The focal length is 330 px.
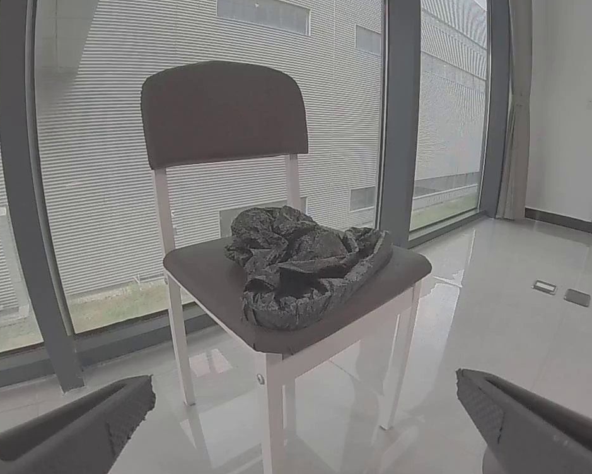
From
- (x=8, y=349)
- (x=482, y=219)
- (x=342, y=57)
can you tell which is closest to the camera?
(x=8, y=349)

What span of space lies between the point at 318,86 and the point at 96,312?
115.1cm

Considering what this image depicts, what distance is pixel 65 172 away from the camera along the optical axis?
2.504ft

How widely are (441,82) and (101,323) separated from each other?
2113 mm

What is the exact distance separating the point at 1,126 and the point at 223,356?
2.747ft

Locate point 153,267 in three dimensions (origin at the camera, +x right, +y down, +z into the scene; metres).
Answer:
(-0.460, 0.103, 1.003)

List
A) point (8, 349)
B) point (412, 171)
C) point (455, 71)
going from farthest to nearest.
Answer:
point (455, 71) → point (412, 171) → point (8, 349)

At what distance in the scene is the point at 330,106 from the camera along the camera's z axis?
130.3cm

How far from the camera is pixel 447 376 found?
87.1 cm

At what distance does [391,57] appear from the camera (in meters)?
1.39

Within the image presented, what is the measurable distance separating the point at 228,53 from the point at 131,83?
0.34 meters

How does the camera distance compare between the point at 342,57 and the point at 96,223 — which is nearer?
the point at 96,223

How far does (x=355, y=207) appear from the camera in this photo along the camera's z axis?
156.5cm

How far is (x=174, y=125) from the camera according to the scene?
56.0 centimetres

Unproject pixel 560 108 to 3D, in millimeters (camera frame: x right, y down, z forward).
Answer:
(2186, -1020, 2104)

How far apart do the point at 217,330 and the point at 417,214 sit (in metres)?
1.39

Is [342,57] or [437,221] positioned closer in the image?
[342,57]

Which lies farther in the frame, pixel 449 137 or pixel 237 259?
pixel 449 137

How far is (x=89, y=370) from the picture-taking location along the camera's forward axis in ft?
2.69

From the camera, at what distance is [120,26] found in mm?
738

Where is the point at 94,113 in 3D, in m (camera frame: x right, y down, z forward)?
(-0.555, -0.335, 0.771)

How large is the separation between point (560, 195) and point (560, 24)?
1.44 m

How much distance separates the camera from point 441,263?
1671 millimetres
